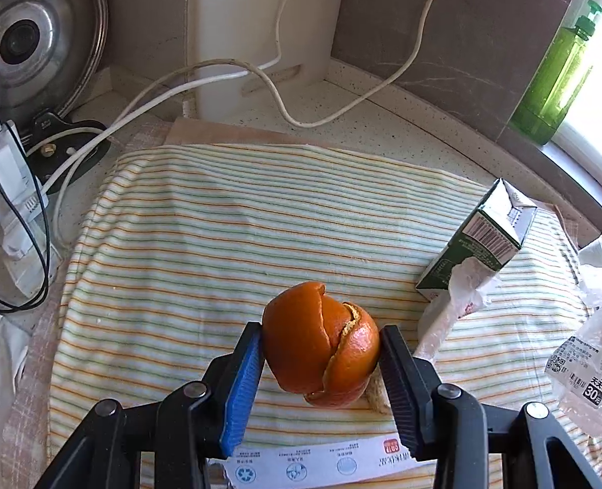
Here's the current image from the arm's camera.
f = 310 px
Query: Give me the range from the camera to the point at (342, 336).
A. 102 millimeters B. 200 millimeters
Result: A
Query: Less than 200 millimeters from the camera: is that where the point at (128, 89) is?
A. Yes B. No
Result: B
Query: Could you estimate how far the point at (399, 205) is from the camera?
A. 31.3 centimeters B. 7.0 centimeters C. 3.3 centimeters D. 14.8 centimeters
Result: A
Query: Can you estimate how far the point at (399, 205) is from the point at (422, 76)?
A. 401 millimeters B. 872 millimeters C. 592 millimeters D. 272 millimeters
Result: D
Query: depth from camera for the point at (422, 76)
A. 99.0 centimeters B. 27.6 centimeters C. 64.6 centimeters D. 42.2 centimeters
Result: D
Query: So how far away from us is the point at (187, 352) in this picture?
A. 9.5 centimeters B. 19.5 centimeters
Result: B
